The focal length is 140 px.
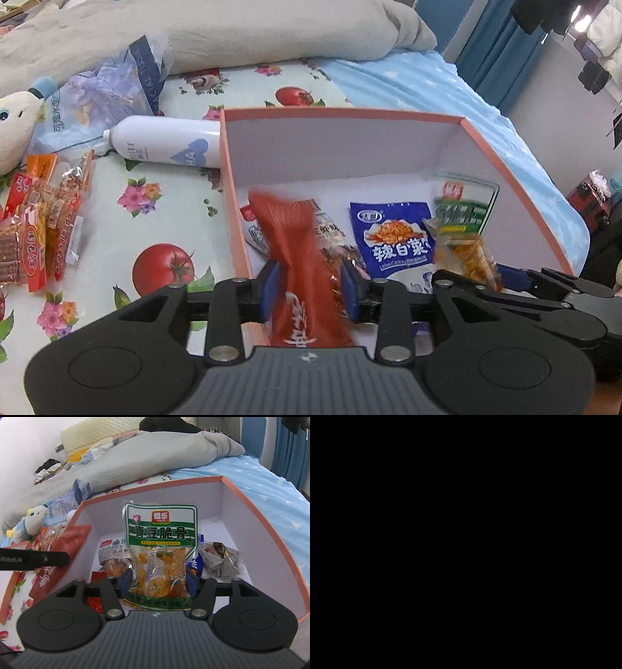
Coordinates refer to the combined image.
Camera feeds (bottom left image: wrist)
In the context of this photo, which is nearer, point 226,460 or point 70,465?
point 226,460

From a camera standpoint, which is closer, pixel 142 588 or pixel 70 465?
pixel 142 588

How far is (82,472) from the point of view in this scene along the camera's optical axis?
24.08 inches

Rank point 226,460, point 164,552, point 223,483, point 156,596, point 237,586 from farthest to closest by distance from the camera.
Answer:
point 226,460, point 223,483, point 164,552, point 156,596, point 237,586

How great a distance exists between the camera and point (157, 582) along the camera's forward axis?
0.426ft

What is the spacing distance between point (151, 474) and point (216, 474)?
27.8 cm

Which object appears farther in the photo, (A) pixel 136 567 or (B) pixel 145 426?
(B) pixel 145 426

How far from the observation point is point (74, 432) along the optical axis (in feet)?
4.191

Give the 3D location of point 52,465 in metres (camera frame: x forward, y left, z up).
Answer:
(1.426, 1.480, 0.999)

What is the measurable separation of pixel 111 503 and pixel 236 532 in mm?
283

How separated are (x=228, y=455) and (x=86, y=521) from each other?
31.45 inches

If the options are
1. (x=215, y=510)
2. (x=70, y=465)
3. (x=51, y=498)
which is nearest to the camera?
(x=215, y=510)

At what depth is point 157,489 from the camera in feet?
0.967

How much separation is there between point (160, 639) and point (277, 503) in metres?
0.513

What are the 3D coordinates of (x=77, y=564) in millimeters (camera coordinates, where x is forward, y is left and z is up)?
(252, 160, -56)

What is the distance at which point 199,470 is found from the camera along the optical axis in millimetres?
542

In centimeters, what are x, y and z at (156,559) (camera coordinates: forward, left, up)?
(14.2, 0.0, -2.3)

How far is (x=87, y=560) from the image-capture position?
293 mm

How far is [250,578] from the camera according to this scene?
0.712ft

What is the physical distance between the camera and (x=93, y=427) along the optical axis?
129.5cm

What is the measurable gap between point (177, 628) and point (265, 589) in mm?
206

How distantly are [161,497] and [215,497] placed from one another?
0.414 feet

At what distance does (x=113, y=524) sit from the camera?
354 millimetres
